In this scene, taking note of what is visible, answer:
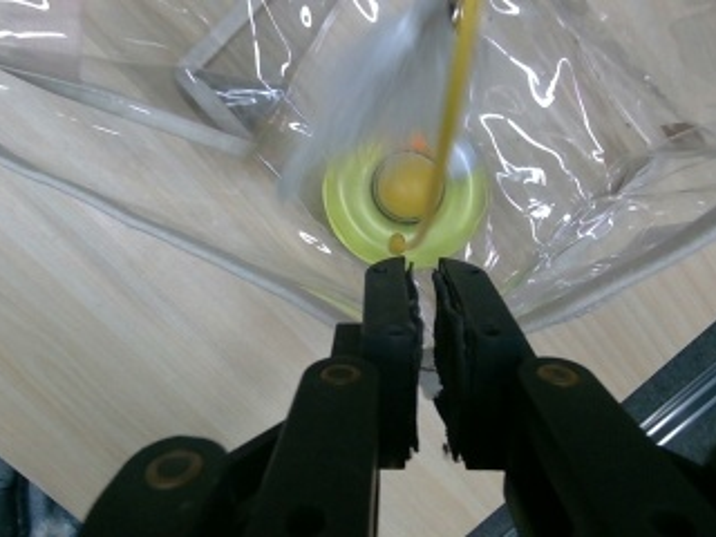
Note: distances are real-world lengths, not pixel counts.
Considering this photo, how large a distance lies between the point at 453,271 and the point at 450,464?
0.885 feet

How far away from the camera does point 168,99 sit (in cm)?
28.0

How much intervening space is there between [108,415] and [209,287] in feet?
0.346

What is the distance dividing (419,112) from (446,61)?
35 millimetres

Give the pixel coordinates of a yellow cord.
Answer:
(455, 90)

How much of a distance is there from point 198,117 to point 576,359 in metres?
0.290

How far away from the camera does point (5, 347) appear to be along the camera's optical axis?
0.303 metres

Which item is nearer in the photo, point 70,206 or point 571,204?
point 70,206

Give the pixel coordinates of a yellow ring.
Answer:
(347,211)

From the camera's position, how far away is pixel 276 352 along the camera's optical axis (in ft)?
1.032

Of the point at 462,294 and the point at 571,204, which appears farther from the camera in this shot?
the point at 571,204

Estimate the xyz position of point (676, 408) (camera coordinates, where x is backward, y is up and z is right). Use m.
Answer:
(-1.061, -0.316, 0.721)

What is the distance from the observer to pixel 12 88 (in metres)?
0.277

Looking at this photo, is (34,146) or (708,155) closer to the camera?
(34,146)

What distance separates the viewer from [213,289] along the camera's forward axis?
0.304m

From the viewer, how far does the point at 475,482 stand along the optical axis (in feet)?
1.119

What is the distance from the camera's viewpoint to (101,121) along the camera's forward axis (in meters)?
0.284

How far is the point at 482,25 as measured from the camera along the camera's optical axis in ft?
0.953

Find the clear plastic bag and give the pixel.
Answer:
(598, 135)

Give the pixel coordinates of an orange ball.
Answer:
[406, 186]

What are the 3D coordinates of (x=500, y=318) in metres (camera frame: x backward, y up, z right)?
(-0.082, -0.009, 0.024)
